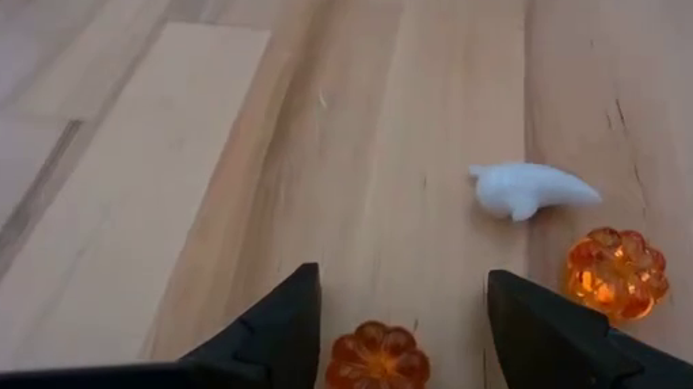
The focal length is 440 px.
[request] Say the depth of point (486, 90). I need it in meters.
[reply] The depth is 0.145 m.
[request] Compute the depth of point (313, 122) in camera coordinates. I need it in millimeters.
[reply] The camera is 144 mm from point (313, 122).
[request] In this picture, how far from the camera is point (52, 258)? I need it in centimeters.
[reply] Point (52, 258) sits about 12.6 cm away.
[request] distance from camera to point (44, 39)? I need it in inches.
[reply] Approximately 6.8 in.
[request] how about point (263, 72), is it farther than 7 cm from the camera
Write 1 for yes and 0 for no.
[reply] 1
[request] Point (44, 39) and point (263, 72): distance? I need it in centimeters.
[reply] 8.5 cm
